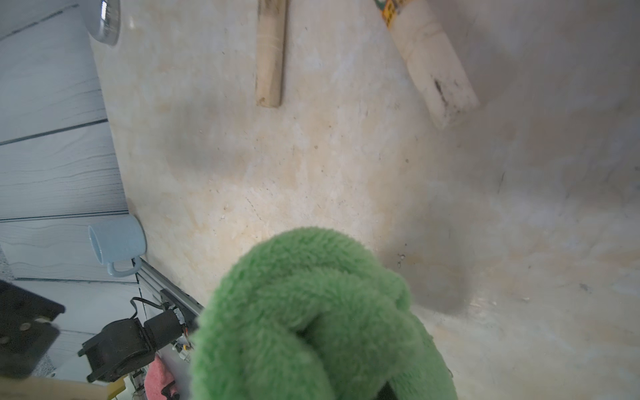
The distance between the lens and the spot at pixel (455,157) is 14.2 cm.
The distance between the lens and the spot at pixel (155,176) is 43.8 cm.
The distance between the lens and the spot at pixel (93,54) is 49.0 cm.
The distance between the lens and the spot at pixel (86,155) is 53.4 cm.
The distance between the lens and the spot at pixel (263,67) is 19.2 cm.
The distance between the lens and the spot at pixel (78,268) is 56.0 cm.
